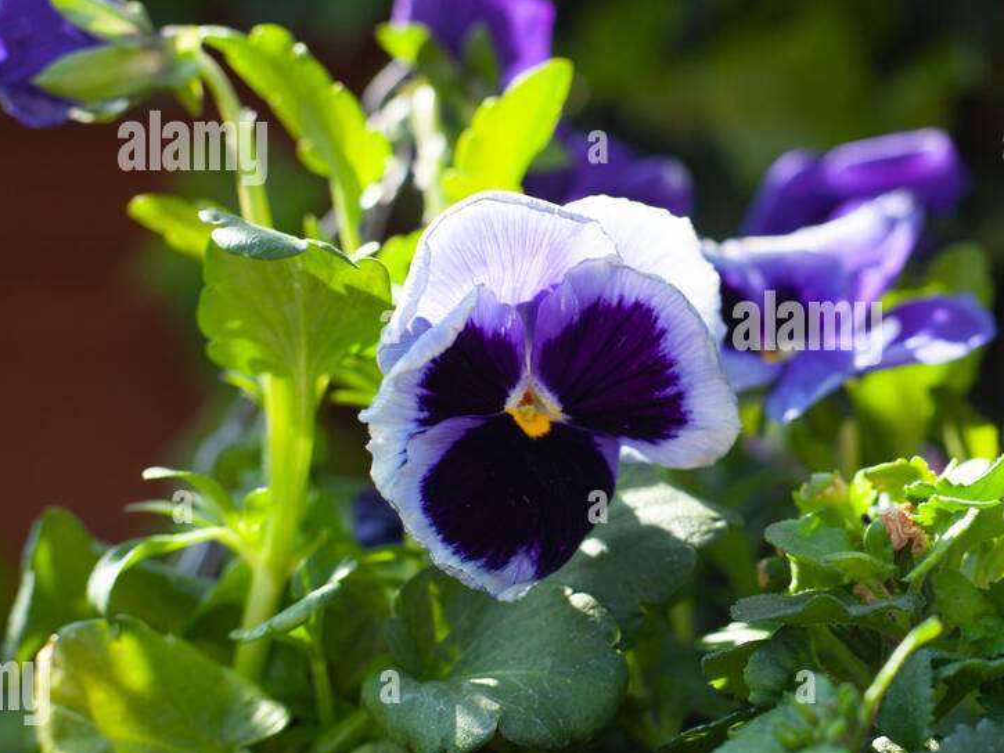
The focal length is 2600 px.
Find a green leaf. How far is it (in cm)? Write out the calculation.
Location: (496, 670)
Endpoints: (370, 676), (625, 660)
Span in the image = sqrt((625 - 370)^2 + (676 - 660)^2) = 256 px
Real span: about 3.7 cm
Depth = focal length * real span / span in the image = 2600 * 3.7 / 256 = 37.6 cm
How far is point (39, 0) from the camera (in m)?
0.435
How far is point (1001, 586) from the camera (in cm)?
38.2
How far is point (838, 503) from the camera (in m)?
0.389
